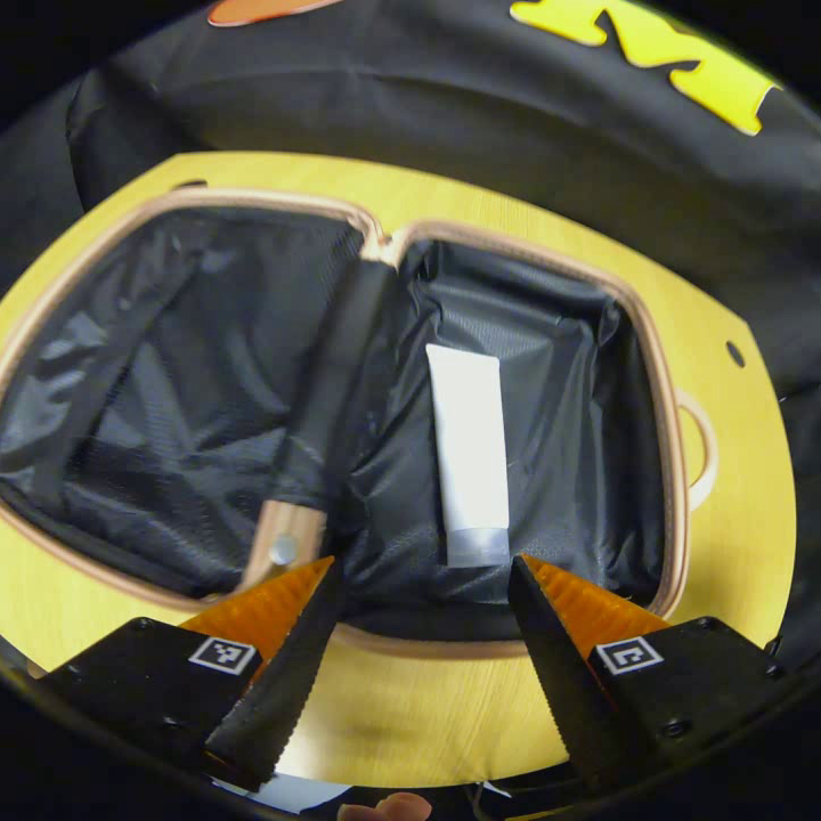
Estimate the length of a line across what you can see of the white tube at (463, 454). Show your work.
Actual span ~ 4.3 cm
Opposite edges: (438, 457), (504, 450)
Span in the image = sqrt((504 - 438)**2 + (457 - 450)**2) = 66 px
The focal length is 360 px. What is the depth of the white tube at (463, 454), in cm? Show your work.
Distance from the camera = focal length * actual span / span in the image = 360 * 4.3 / 66 = 23.5 cm
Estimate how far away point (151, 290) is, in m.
0.169
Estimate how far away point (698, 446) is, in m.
0.331
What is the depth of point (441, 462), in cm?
21.8
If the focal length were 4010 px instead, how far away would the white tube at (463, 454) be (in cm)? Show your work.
Distance from the camera = focal length * actual span / span in the image = 4010 * 4.3 / 66 = 261.3 cm
